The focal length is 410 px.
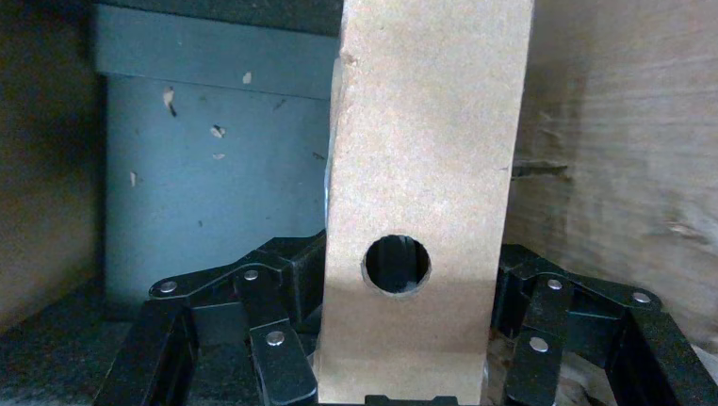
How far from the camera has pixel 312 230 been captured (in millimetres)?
322

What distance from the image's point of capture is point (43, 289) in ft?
1.00

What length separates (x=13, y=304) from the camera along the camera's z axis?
278mm

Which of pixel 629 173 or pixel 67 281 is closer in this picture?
pixel 629 173

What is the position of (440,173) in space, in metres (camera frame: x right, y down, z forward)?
(0.024, -0.008, 0.118)

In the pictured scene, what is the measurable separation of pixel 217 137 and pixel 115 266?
12.6 centimetres

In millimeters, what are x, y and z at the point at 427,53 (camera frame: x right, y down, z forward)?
(19, -42, 115)

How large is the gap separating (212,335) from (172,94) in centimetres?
23.7

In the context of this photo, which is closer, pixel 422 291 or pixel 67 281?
pixel 422 291

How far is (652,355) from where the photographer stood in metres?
0.09

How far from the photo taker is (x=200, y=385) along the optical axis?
0.24 m

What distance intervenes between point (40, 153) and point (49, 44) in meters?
0.08

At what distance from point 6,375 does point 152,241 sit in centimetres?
11.4

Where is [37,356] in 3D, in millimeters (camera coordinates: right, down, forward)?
(-197, 94, 251)

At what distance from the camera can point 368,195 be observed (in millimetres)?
120

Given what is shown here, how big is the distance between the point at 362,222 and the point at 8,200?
27.4cm

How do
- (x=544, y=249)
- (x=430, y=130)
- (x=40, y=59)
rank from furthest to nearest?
1. (x=40, y=59)
2. (x=544, y=249)
3. (x=430, y=130)

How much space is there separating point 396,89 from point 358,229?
0.135 ft

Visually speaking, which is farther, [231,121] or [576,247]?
[231,121]

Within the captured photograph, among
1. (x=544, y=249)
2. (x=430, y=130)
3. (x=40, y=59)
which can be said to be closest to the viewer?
(x=430, y=130)

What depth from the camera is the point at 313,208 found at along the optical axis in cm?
31.9

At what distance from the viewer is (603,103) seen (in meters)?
0.14

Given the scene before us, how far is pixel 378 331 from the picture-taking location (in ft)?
0.41
